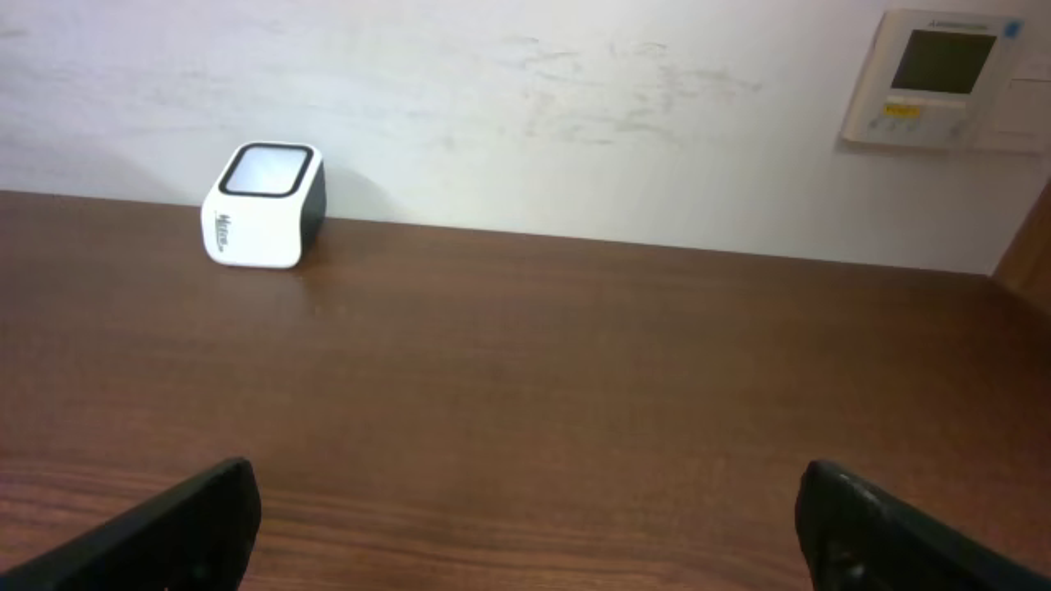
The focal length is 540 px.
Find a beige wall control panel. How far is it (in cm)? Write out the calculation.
Location: (938, 77)
Edges: (862, 73), (1001, 84)
Size in pixels = √((1001 - 862)² + (84 - 73)²) = 139 px
Real size ≈ 13.8 cm
Distance from the camera = focal length · real size / size in pixels = 540 · 13.8 / 139 = 53.6 cm
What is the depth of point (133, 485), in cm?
28.6
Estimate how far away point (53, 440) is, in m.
0.31
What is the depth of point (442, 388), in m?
0.38
